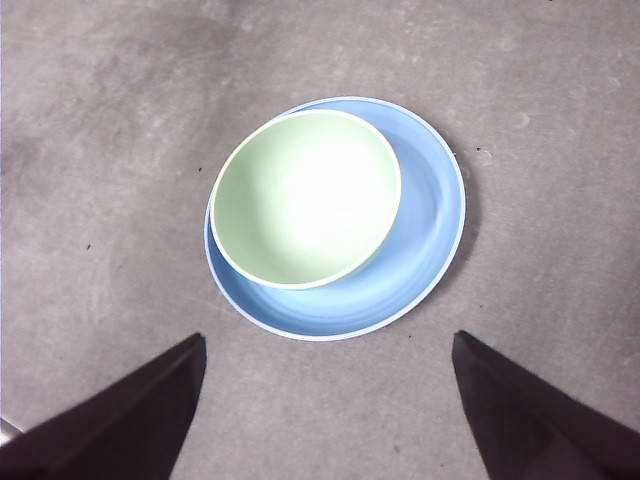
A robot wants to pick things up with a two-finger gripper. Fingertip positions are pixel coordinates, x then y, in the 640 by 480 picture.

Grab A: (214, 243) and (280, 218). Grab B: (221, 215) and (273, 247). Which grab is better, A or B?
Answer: A

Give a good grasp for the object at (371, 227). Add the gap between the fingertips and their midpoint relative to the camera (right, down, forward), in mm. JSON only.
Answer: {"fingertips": [[352, 206], [417, 211]], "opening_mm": 47, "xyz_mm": [40, -21, 320]}

